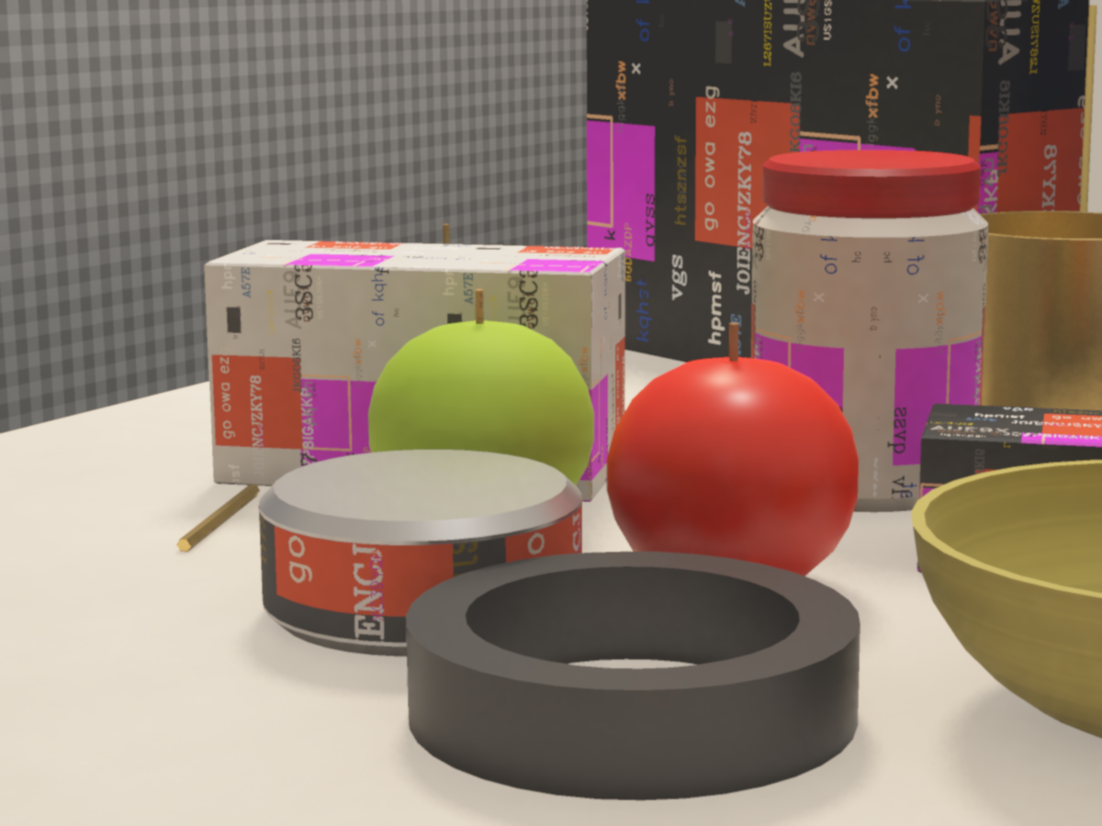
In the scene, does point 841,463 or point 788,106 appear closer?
point 841,463

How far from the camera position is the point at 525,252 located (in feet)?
2.31

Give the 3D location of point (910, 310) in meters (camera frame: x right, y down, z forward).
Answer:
(0.109, -0.031, 0.643)

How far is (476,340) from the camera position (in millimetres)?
621

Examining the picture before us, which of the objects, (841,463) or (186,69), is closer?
(841,463)

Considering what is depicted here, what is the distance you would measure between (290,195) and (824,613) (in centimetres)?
75.3

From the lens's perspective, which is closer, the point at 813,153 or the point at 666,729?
the point at 666,729

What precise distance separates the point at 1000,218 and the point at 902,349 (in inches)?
5.73

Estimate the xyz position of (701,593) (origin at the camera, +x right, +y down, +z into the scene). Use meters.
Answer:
(0.037, 0.044, 0.517)

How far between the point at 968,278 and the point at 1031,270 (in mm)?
61

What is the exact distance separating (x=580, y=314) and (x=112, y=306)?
0.48m

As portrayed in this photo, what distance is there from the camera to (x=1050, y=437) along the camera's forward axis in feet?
1.92

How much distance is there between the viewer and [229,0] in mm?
1126

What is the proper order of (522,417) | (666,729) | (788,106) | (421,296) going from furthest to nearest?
1. (788,106)
2. (421,296)
3. (522,417)
4. (666,729)

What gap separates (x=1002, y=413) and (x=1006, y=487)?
93mm

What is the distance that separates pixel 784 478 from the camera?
547 millimetres

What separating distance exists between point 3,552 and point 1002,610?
31.4 cm

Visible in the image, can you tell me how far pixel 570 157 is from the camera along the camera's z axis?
4.680 feet

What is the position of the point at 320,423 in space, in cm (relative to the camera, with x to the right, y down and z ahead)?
(-7.5, 0.3, 69.0)

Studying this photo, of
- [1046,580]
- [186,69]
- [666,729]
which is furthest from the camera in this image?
[186,69]

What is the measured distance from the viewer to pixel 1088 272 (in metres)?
0.70

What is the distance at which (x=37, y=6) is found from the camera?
1.01 meters

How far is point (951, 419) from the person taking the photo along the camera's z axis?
607 mm
